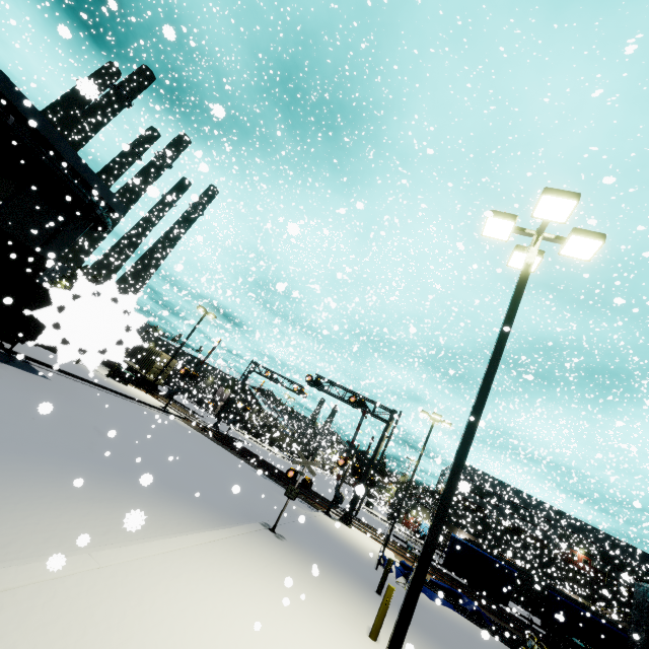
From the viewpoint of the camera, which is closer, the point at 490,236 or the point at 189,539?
the point at 189,539

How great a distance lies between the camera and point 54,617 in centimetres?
375

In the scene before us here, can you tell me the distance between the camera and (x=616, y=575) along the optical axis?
49.5 meters

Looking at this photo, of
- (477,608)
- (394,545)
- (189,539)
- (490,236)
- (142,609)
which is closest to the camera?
(142,609)

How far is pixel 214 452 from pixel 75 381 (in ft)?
31.7

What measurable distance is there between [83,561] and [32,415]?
788 cm

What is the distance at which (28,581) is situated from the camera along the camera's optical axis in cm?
396

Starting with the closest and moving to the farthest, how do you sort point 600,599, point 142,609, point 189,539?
point 142,609 → point 189,539 → point 600,599

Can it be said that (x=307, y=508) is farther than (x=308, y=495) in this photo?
No

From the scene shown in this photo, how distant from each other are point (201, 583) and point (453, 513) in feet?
207

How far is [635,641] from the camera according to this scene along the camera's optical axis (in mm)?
12000

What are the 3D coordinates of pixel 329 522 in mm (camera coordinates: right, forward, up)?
(279, 19828, -12114)

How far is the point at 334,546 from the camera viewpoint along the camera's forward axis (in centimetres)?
1480

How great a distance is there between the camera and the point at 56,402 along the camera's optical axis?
13094 millimetres

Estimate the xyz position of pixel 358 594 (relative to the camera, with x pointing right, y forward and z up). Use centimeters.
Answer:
(108, 1034, -861)

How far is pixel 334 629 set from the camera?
7.24 meters

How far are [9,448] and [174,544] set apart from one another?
14.8 ft

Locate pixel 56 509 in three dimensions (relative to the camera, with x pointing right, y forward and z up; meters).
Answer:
(-5.16, 6.25, -3.56)

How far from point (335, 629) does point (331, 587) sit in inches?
98.2

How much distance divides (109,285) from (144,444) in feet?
54.3

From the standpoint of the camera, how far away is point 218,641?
4840 mm

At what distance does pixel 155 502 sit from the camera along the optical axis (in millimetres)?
9141
